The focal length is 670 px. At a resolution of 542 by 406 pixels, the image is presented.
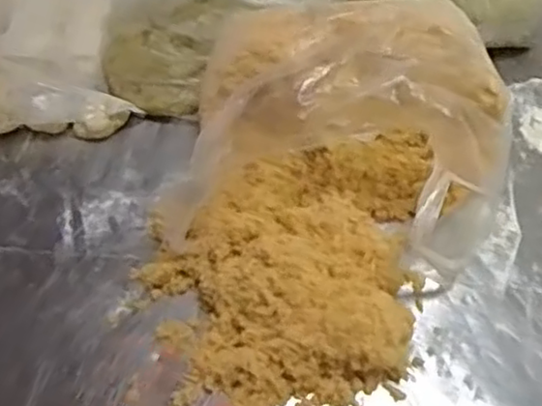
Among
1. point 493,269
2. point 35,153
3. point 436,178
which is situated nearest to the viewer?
point 436,178

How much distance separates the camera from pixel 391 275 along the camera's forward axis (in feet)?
2.00

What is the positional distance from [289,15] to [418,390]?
13.71 inches

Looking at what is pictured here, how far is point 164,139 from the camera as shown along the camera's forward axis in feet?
2.34

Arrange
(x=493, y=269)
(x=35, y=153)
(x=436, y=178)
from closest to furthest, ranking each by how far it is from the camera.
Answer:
1. (x=436, y=178)
2. (x=493, y=269)
3. (x=35, y=153)

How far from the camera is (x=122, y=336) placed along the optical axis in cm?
58.8

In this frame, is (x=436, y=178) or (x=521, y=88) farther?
(x=521, y=88)

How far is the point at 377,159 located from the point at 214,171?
160 millimetres

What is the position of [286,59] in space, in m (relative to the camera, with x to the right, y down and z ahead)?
(0.014, -0.128, 0.596)

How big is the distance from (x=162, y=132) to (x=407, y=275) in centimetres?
29.6

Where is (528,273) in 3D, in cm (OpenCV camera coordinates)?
(23.2, 6.3, 62.8)

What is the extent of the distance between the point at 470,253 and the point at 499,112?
0.13 metres

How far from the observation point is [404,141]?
642mm

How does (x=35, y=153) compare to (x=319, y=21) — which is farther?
(x=35, y=153)

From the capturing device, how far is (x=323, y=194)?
632 millimetres

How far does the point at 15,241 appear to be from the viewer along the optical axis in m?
0.64

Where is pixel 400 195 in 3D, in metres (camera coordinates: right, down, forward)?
(0.121, -0.007, 0.646)

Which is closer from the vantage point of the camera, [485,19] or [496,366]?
[496,366]

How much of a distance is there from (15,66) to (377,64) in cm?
38.1

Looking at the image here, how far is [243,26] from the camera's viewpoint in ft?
2.09

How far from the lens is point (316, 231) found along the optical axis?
0.60m

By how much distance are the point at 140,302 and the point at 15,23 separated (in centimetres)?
35.5

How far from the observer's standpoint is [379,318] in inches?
21.33
